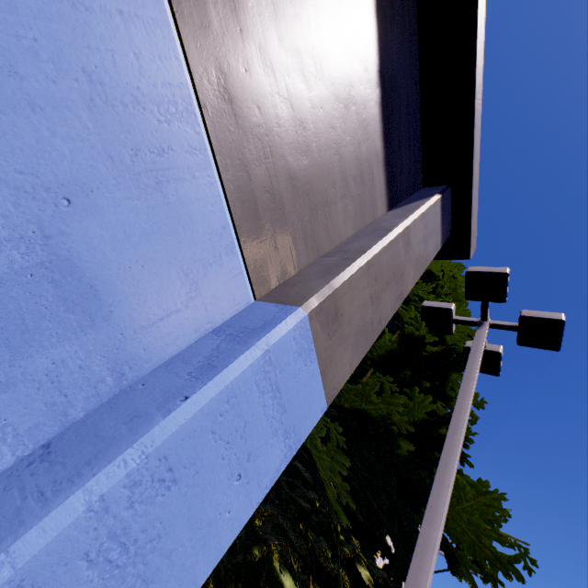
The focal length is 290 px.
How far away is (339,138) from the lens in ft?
10.5

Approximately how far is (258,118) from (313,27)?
1269 millimetres

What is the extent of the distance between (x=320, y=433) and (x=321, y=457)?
32cm

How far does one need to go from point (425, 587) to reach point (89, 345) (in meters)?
3.49

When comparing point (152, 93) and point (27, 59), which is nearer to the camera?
point (27, 59)

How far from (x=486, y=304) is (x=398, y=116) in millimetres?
3961

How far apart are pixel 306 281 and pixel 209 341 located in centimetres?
99

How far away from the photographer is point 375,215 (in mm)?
4125

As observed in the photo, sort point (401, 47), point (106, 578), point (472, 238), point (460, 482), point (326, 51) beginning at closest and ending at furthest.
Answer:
point (106, 578), point (326, 51), point (460, 482), point (401, 47), point (472, 238)

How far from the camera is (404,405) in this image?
4570 mm

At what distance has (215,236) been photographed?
6.64 ft

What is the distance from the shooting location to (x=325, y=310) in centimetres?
230

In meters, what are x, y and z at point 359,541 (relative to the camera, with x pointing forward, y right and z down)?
(5.93, 1.32, 4.99)

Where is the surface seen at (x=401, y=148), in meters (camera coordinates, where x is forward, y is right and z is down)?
(4.74, 1.74, -2.35)

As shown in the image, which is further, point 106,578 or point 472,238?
point 472,238

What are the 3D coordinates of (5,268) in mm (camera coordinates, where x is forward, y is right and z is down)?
(1212, -1191, -104)

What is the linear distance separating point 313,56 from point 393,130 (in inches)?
84.3

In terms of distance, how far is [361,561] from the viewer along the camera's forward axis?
3928 millimetres

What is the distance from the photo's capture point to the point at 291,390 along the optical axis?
6.64 ft

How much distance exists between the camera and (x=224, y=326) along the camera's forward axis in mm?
2076

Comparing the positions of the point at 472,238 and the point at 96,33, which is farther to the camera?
the point at 472,238

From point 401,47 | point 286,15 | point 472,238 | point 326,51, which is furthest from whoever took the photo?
point 472,238

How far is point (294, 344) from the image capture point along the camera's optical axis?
2.01 m
